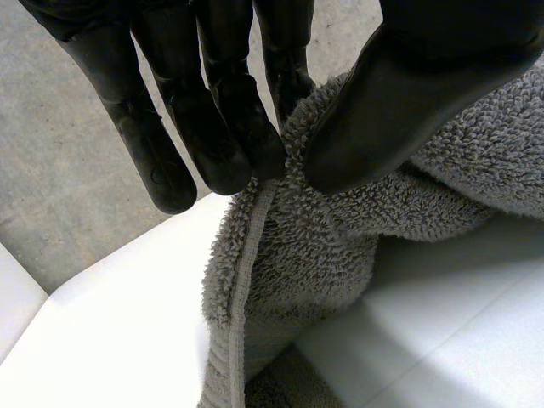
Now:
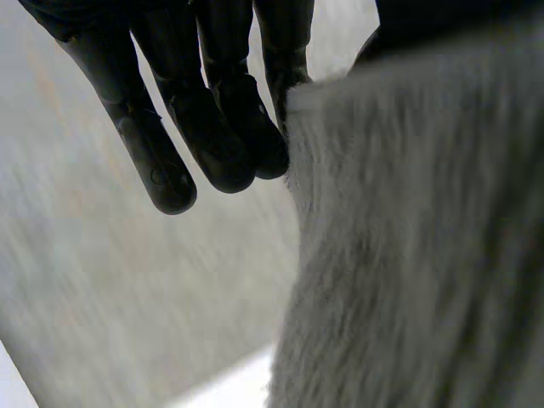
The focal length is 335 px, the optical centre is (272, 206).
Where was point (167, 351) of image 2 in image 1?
[118, 185]
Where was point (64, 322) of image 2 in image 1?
[1, 155]
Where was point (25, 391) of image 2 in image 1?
out of view
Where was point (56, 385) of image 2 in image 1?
[9, 218]
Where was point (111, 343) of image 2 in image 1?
[58, 177]
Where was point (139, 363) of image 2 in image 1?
[92, 197]
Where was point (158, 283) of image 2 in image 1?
[97, 113]
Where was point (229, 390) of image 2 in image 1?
[185, 215]
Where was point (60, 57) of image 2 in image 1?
out of view
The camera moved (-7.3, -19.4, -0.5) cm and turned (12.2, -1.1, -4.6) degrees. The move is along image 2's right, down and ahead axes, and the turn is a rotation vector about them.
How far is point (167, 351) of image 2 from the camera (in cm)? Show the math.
Match in image 1: (118, 185)
Lens distortion: small
With the camera's turn undone = (118, 185) rotated by (-12.2, 1.1, 4.6) degrees = (124, 244)
Parallax in y = 244 − 351 = -107 px
Pixels from centre = 244 − 206 = 38 px
Depth = (focal length × move down − pixels from centre × move ahead) / parallax = (335 × (-19.4) − 38 × (-0.5)) / (-107) = (-6499 − (-19)) / (-107) = -6480 / (-107) = 60.6 cm
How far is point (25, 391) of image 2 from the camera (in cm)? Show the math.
Match in image 1: out of view, so can't triangulate
Depth by eye ≈ 51.9 cm
